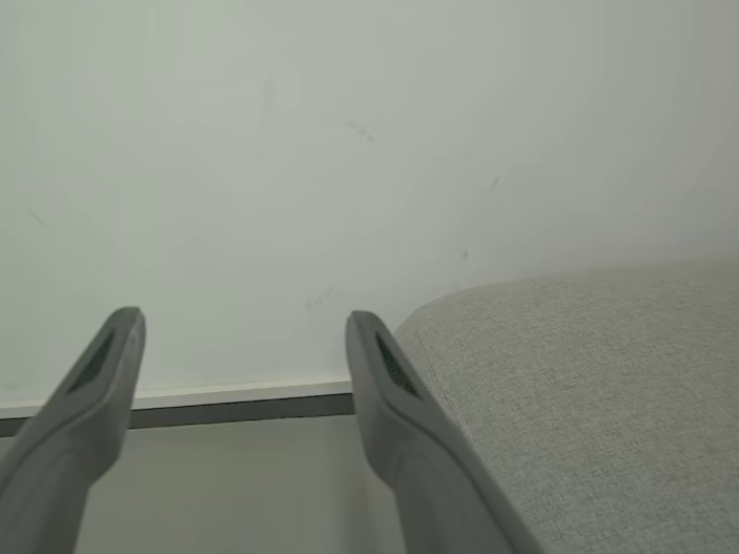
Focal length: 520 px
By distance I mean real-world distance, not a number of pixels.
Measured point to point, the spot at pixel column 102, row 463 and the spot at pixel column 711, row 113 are 77.6 cm apart.
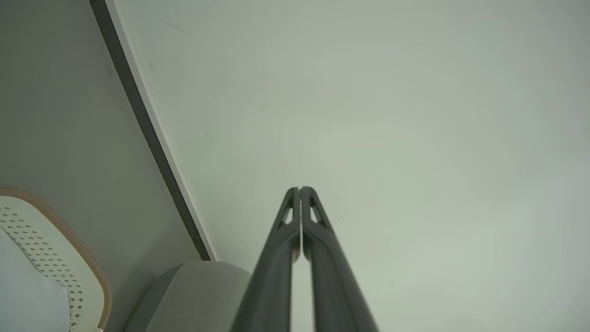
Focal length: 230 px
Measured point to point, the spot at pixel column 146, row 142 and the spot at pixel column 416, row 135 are 80.3 cm apart.
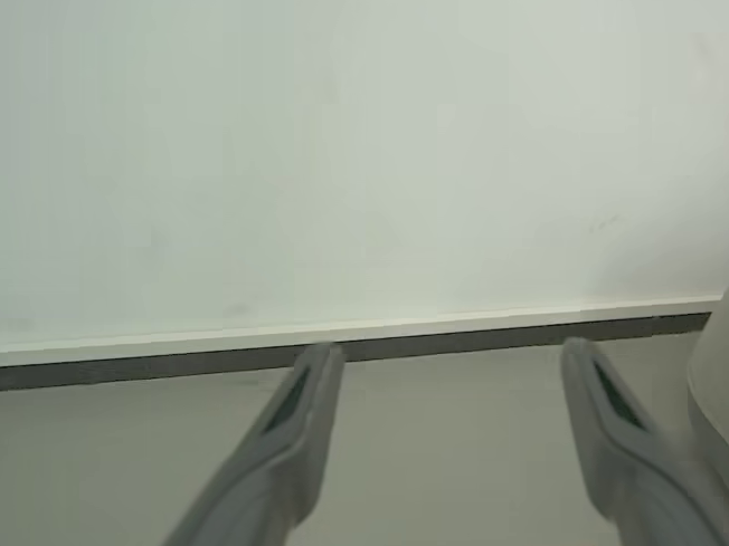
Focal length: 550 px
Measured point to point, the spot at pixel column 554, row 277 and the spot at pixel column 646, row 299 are 17.8 cm apart.
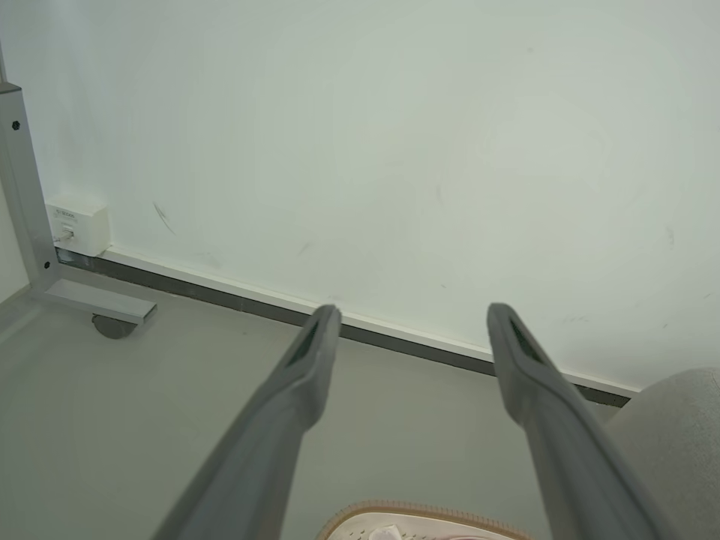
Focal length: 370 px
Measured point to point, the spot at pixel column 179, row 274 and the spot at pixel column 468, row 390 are 64.8 cm apart.
